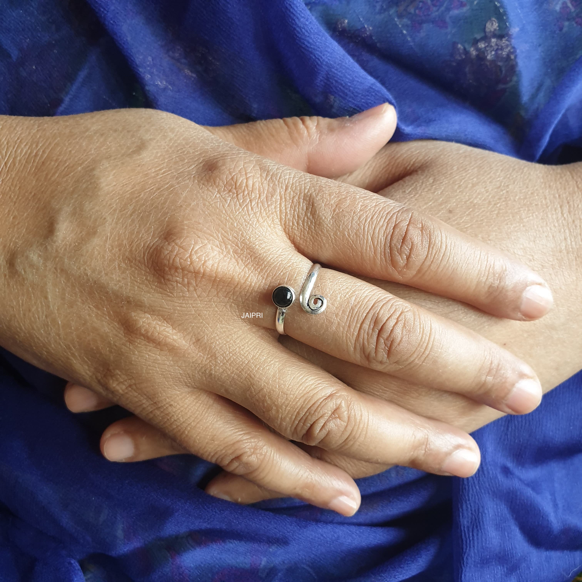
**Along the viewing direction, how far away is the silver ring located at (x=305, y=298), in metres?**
That's 0.219 metres.

